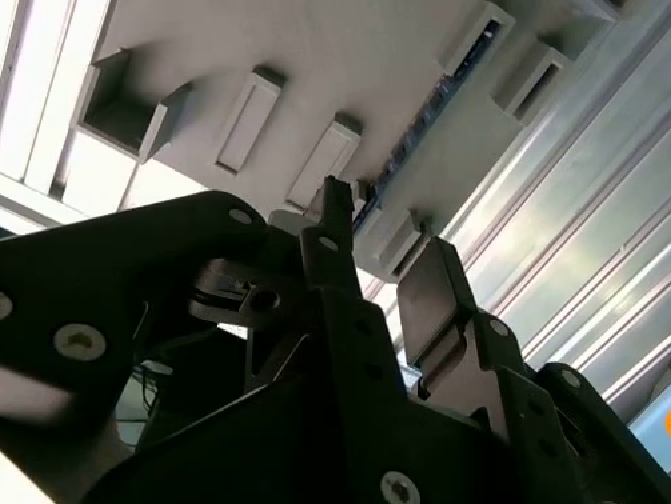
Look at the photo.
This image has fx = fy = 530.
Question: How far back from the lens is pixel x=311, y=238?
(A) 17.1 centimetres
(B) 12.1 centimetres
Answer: B

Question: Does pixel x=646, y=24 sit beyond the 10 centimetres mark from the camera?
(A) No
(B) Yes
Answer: B

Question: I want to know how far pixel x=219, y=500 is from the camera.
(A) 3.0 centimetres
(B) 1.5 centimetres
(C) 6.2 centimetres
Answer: C

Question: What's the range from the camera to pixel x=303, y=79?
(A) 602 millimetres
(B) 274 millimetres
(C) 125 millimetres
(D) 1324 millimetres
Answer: B

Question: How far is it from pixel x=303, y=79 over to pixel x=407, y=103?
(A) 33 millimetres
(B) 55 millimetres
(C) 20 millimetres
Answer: B

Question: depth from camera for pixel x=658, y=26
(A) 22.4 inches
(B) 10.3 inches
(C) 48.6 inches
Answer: B

